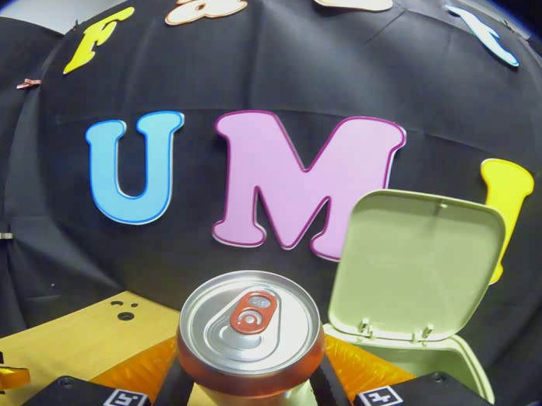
Is the distance from the camera to the surface at (79, 141) greater than the distance to the surface at (149, 401)? (yes/no)
Answer: yes
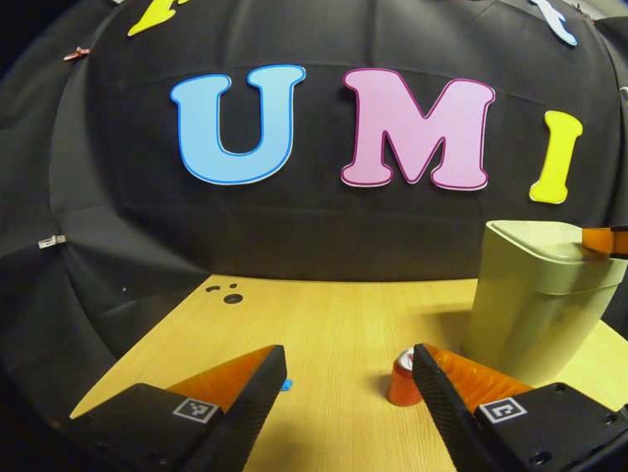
Is the distance from the camera to the surface at (565, 286) greater than the distance to the surface at (371, 324)? (yes/no)
Answer: no
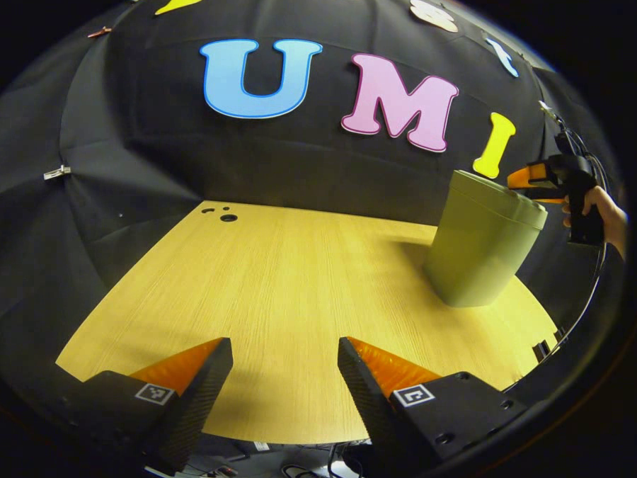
Is the distance from the camera to the surface at (234, 394) greater than the distance to the desk at pixel (283, 279)? (yes/no)
Answer: no
